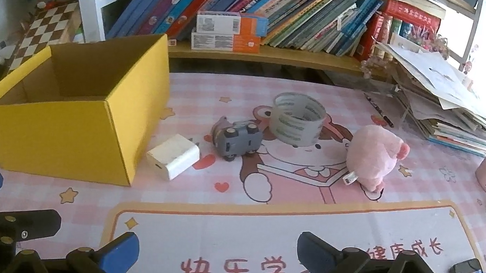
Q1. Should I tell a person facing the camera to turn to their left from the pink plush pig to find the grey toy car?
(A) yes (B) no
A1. (B)

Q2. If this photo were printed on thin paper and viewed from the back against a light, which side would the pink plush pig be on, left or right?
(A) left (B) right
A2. (A)

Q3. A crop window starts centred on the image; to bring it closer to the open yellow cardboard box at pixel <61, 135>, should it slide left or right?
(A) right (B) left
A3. (B)

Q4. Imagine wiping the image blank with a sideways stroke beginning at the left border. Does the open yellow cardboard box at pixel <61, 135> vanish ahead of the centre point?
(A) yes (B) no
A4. (A)

